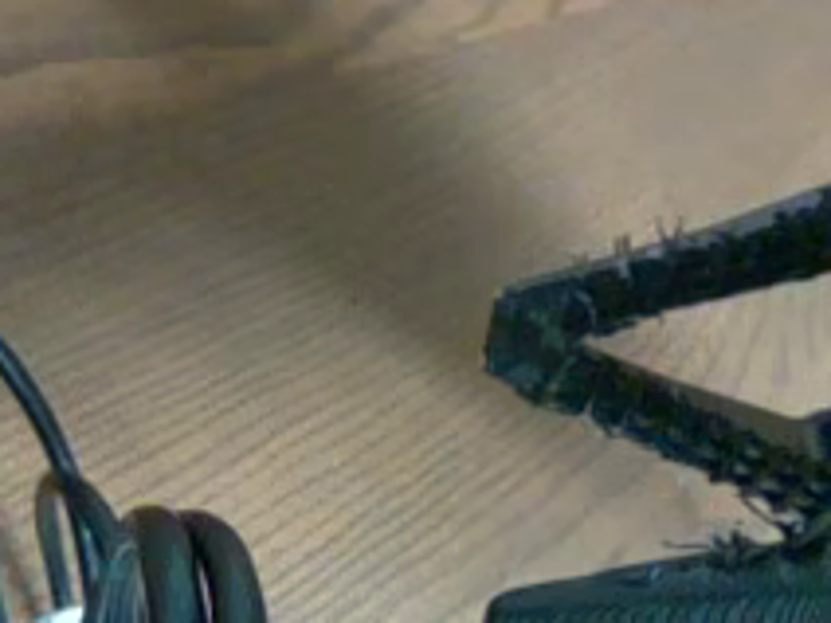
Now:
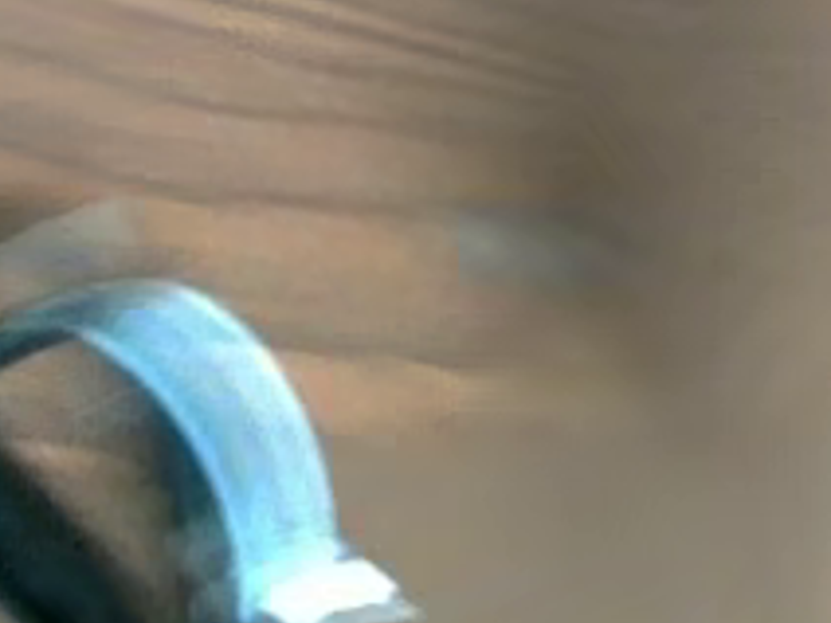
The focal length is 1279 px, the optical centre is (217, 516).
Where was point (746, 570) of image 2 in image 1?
[578, 158]
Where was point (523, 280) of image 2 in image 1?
out of view
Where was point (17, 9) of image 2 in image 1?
out of view
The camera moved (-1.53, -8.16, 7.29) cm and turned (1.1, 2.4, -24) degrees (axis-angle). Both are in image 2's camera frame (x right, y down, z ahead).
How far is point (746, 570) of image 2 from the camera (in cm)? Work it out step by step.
Match in image 1: (578, 158)
Lens distortion: small
Without the rotation = (578, 158) rotated by (-1.1, -2.4, 24) degrees = (628, 351)
Shift in y = 351 - 570 = -219 px
Pixels from centre = 351 - 516 = -165 px
Depth = (focal length * move down - pixels from centre * move ahead) / shift = (1279 * (-8.16) - (-165) * 7.29) / (-219) = (-10436.64 - (-1202.85)) / (-219) = -9233.79 / (-219) = 42.2 cm
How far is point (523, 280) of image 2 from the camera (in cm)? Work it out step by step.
Match in image 1: out of view, so can't triangulate
Estimated depth: about 30.7 cm
